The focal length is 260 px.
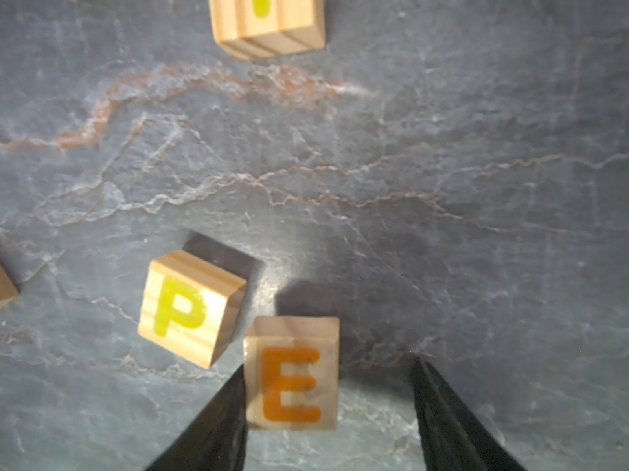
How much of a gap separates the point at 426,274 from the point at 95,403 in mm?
162

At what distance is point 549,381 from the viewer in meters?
0.085

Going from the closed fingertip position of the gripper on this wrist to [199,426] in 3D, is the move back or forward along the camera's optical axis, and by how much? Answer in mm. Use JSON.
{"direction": "back", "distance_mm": 23}

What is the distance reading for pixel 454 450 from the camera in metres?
0.071

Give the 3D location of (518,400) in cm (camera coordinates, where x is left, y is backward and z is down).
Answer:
(-7.1, -8.8, 5.4)

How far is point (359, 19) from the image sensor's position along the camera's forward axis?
0.250ft

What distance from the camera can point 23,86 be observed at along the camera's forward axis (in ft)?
0.352

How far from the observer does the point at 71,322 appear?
127mm

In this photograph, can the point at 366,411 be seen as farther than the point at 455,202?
Yes

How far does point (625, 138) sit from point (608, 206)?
18 mm

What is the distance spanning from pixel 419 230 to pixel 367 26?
6.0cm

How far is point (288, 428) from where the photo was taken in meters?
0.085

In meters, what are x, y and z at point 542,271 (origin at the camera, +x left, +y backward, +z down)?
(-0.072, -0.078, 0.010)

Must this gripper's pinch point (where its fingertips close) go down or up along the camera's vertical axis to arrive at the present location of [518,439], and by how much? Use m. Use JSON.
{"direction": "down", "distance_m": 0.019}

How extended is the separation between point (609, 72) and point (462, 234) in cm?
5.4

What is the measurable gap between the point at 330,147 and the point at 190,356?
84 millimetres

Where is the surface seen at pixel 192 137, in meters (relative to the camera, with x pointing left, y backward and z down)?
(0.043, -0.096, -0.033)

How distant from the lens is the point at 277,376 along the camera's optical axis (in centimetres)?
8.3

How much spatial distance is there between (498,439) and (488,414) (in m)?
0.010

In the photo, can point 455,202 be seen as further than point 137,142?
No

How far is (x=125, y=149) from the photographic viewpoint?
0.338 ft

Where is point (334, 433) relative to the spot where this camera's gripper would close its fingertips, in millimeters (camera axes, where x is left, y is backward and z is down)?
(-1, -12, 25)

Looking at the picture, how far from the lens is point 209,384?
11.7 cm

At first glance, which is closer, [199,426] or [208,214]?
[199,426]

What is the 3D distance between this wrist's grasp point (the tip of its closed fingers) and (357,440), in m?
0.031
